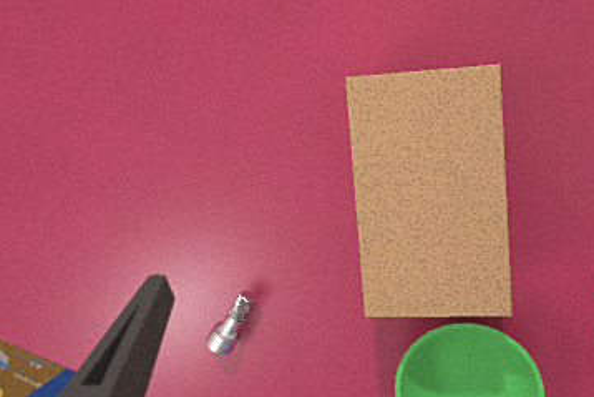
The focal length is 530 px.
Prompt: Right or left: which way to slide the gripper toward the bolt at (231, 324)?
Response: left

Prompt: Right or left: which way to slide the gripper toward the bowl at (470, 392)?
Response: right

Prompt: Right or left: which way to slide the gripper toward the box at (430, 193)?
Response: right

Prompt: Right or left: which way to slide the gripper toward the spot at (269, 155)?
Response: left

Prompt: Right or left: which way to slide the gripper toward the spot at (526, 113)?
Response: right

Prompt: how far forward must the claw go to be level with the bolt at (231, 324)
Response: 114 millimeters

